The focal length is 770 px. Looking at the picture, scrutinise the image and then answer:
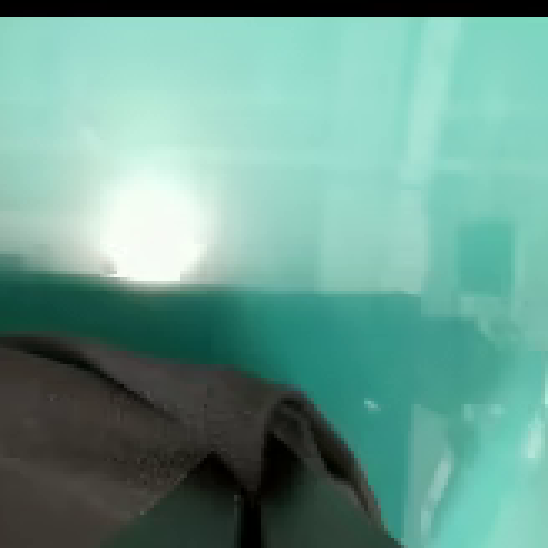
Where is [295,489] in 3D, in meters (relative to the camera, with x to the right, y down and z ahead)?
(0.004, 0.039, 0.138)

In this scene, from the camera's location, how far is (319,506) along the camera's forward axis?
0.419 ft

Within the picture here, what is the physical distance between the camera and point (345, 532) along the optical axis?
116mm

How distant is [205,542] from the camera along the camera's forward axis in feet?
0.367

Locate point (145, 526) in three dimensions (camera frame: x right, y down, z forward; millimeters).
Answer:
(-20, 39, 113)

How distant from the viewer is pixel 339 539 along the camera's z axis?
0.375 feet

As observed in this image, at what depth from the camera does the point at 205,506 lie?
12.4cm

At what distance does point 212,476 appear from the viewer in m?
0.139

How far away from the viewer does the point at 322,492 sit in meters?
0.132

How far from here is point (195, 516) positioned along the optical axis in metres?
0.119

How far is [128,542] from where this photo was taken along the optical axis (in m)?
0.108
